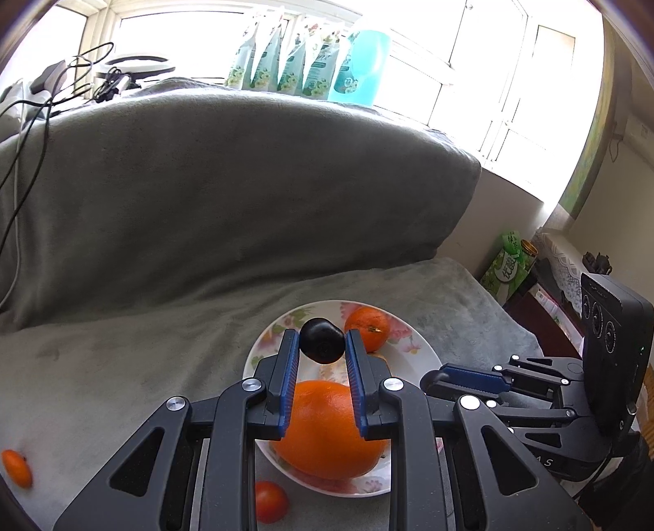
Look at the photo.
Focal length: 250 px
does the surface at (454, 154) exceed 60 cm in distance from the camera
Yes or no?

no

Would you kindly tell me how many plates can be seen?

There is one plate.

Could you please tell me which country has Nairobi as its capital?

Nairobi is the capital of Kenya.

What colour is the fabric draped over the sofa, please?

The fabric is grey.

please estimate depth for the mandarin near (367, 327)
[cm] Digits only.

20.8

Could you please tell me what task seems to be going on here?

A gripper seems to be picking up or placing a small, dark, round object over a plate.

